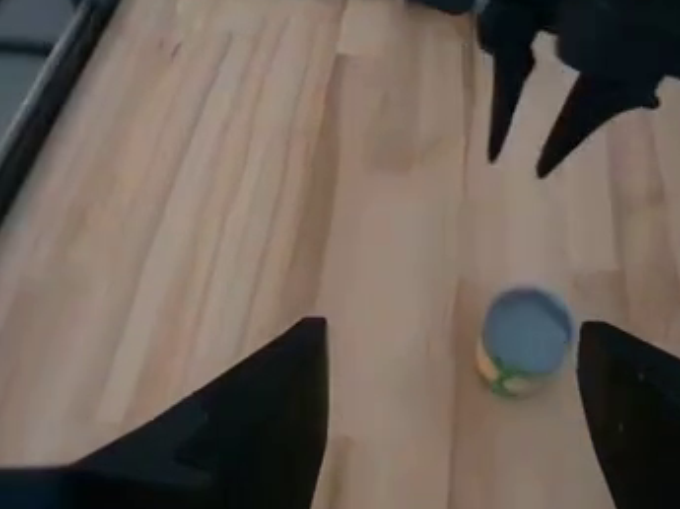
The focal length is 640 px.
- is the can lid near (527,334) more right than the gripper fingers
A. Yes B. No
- A.
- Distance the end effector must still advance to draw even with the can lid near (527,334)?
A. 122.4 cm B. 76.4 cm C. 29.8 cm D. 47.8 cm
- C.
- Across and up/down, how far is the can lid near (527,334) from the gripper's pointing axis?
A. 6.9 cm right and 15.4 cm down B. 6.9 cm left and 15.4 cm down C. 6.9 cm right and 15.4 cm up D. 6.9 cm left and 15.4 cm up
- A.
